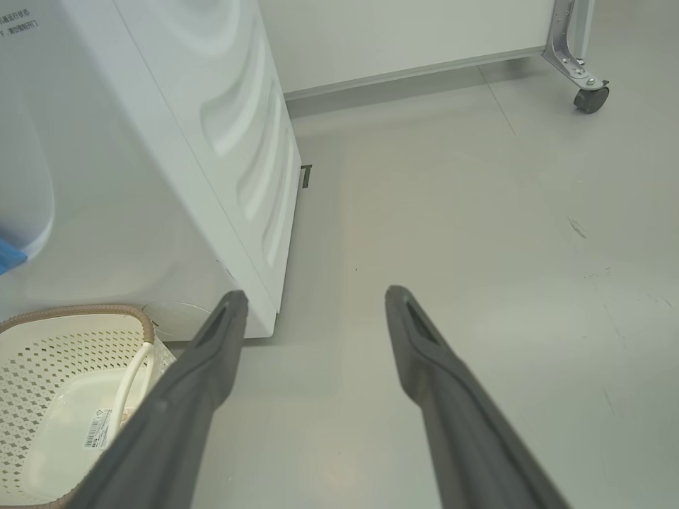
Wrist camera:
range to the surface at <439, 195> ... 25 inches
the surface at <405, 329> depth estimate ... 4 inches
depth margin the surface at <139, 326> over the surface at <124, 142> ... 7 inches
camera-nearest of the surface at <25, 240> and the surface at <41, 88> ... the surface at <41, 88>
